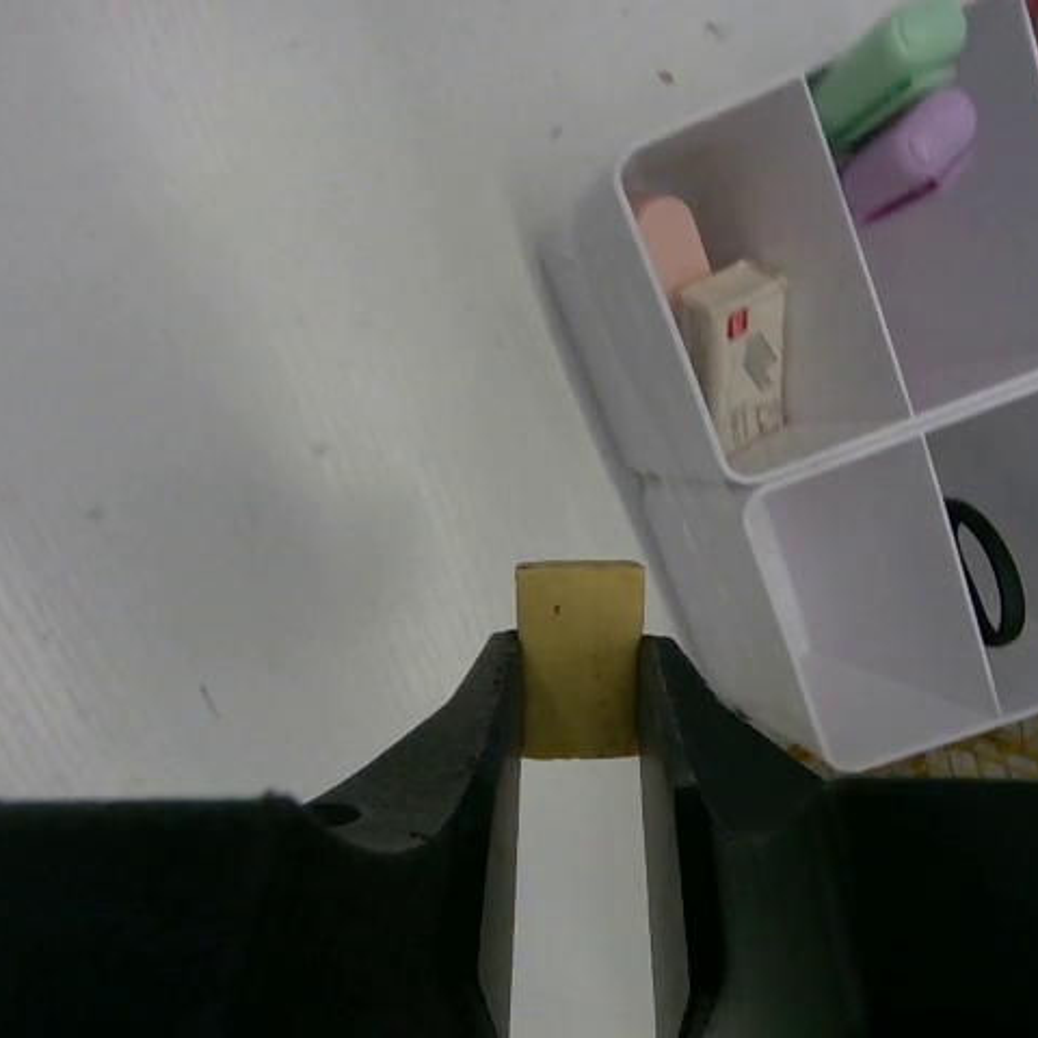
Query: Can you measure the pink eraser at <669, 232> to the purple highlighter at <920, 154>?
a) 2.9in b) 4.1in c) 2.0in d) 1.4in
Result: a
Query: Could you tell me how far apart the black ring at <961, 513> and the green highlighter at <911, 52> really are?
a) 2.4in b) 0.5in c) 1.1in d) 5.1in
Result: d
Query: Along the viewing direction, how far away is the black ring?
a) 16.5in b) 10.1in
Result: b
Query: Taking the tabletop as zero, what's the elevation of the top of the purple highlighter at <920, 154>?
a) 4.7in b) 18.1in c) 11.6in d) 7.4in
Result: a
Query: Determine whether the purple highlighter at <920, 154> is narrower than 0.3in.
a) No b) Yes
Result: a
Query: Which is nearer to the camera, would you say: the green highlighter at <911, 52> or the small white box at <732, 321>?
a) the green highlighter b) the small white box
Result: a
